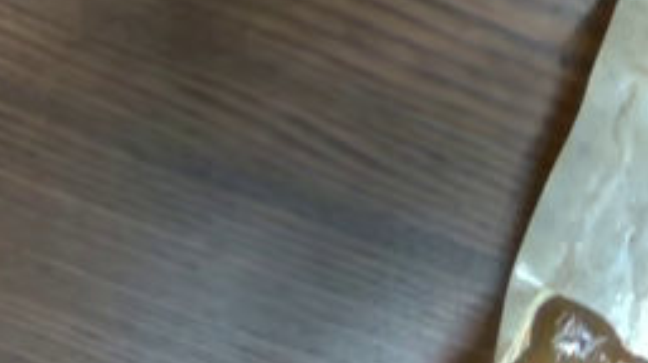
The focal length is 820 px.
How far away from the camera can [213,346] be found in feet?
0.805

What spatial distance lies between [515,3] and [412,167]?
50mm

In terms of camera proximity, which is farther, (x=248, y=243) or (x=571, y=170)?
(x=248, y=243)

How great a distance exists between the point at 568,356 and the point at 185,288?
108 millimetres

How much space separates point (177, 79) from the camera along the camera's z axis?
220mm

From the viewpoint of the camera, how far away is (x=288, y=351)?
0.794 ft

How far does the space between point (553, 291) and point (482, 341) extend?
0.032 m

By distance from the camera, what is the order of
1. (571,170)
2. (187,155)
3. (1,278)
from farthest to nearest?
(1,278) → (187,155) → (571,170)

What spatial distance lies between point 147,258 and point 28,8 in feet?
0.248

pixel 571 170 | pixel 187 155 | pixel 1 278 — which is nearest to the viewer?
pixel 571 170

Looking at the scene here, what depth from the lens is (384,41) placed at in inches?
8.16

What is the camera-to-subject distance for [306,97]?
0.216 meters

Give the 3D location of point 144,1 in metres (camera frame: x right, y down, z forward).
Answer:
(-0.046, -0.047, 0.214)

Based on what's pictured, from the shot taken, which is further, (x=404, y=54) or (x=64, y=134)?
(x=64, y=134)

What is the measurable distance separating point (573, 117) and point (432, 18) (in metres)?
0.044

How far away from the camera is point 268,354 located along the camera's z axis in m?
0.243

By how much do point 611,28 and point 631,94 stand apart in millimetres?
17

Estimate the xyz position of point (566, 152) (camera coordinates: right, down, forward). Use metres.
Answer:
(0.061, -0.007, 0.204)

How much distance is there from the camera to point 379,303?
0.761ft

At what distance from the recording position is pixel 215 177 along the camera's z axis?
0.227 metres

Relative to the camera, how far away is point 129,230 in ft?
0.778

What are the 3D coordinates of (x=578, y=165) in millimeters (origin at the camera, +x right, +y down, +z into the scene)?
(64, -4, 204)
